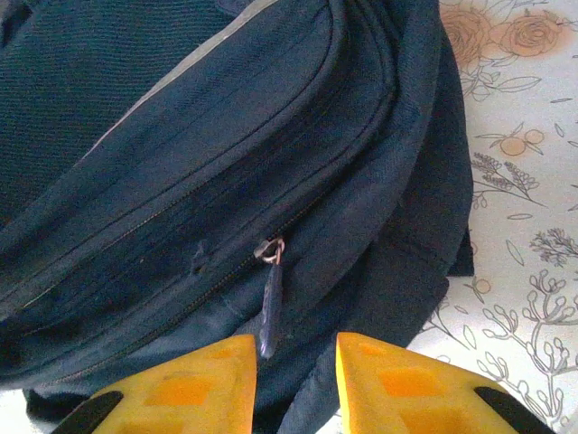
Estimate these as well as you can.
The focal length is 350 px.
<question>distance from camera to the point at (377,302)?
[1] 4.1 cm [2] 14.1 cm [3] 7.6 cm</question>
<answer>[2]</answer>
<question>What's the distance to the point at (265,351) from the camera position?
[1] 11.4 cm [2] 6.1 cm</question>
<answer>[1]</answer>
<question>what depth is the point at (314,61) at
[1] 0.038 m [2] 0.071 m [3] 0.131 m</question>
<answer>[3]</answer>
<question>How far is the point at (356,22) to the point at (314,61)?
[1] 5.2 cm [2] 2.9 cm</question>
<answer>[2]</answer>
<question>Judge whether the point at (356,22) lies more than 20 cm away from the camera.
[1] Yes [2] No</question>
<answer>[2]</answer>
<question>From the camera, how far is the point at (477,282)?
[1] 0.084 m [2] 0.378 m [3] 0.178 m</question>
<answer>[3]</answer>
